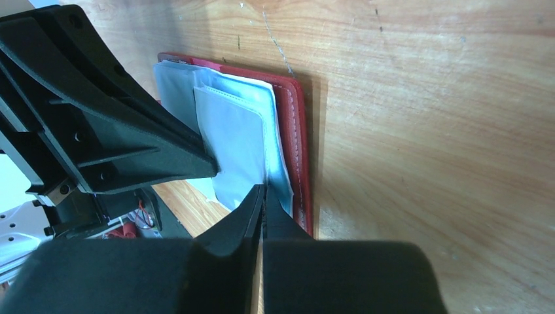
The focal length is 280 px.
> Camera distance of the spot at column 72, row 178?
17.3 cm.
> Between the spot at column 374, row 131 and the card holder at column 298, row 130, which is at greater depth?
The card holder at column 298, row 130.
> camera to the spot at column 59, row 21 distance pls
14.6 cm.
> Check whether the distance from the camera to the spot at column 434, row 266 is below 20 cm.
Yep.
> Range to the spot at column 392, row 27?
7.9 cm.
> What's the camera depth reading for the spot at column 220, row 47?
15.1 cm.
> What's the camera's distance to the spot at column 38, row 108?
14.2 cm.
> What is the distance between the card holder at column 298, row 130 and the spot at column 392, row 27, measured point to point?
5.1 cm.
